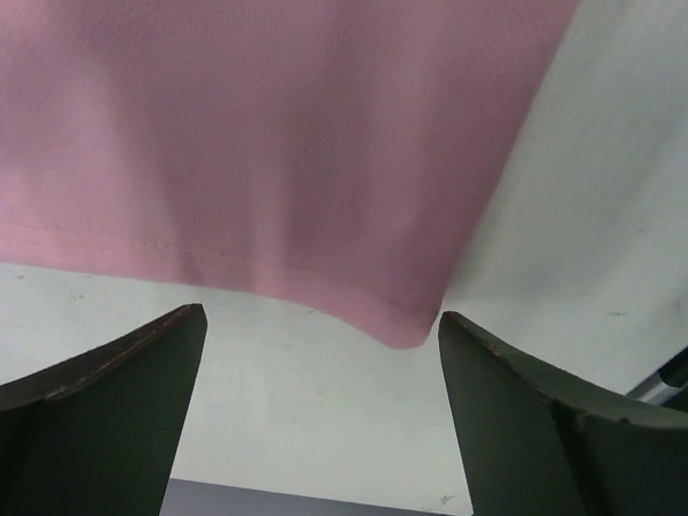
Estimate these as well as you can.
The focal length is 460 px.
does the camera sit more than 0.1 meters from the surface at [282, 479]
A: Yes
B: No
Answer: A: Yes
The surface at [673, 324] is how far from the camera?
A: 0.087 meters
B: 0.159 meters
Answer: B: 0.159 meters
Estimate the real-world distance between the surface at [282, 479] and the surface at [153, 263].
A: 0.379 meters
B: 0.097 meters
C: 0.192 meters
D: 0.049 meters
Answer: C: 0.192 meters
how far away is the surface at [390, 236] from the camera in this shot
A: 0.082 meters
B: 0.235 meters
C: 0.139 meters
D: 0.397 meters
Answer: C: 0.139 meters
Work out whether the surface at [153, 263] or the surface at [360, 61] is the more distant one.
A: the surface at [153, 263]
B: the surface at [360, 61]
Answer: A: the surface at [153, 263]
